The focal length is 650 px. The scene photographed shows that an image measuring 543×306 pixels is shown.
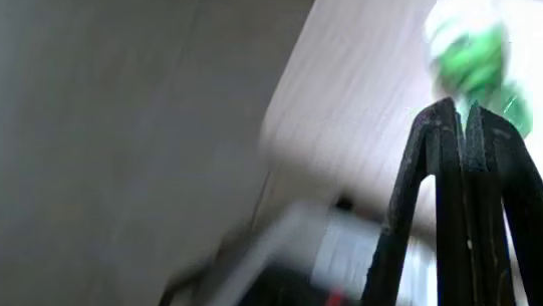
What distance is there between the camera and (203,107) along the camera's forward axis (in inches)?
56.27

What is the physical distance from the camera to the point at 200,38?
1463 millimetres

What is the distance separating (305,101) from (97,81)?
3.515ft

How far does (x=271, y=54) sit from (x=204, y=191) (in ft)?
1.039

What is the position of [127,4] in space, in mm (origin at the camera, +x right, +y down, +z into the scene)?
(-315, -337, 1560)

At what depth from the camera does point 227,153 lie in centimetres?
138.9

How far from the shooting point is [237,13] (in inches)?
56.46

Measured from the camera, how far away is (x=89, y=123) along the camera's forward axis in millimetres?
1547

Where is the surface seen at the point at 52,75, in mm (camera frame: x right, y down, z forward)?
(-490, -178, 1617)

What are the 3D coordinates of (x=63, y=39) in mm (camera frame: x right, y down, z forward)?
(-468, -263, 1623)

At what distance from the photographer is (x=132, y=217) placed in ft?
4.783

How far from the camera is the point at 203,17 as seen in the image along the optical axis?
4.813 feet

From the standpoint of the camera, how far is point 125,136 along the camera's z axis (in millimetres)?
1500

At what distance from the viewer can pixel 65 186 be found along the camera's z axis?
1.544 metres
